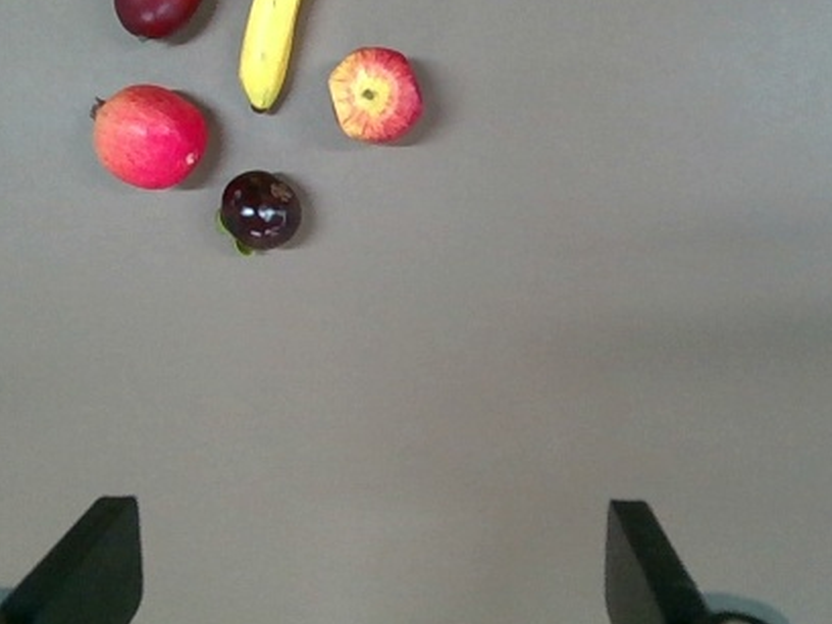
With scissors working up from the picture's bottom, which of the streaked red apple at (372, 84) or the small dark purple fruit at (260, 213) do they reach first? the small dark purple fruit
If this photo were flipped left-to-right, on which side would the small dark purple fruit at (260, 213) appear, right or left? right
